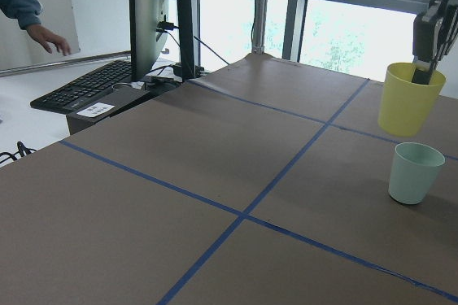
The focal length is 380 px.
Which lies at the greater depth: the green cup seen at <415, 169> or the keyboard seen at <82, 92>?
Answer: It's the keyboard.
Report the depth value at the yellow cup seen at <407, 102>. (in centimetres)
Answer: Close to 52.4cm.
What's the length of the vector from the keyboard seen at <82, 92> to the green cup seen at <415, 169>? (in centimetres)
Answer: About 93.8cm apart.
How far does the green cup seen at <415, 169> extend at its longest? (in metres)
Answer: Best guess, 0.102m.
